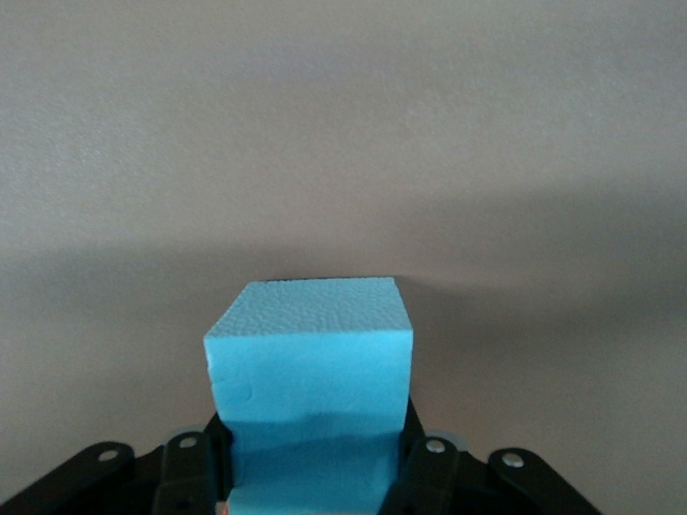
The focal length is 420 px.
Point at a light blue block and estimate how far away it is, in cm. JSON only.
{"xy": [308, 356], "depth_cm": 12.0}
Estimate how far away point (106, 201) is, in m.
0.17
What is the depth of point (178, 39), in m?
0.16
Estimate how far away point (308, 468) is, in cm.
13.0
